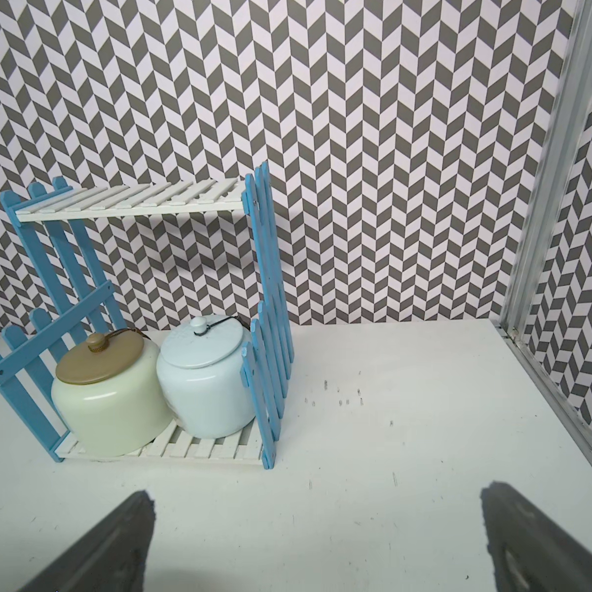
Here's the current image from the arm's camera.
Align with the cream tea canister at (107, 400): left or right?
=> left
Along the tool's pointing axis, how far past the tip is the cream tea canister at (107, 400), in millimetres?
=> 233 mm
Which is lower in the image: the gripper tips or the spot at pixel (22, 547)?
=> the spot at pixel (22, 547)
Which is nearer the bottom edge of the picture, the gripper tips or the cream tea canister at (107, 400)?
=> the gripper tips
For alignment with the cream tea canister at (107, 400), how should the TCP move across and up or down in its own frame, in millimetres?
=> left 226 mm / down 171 mm
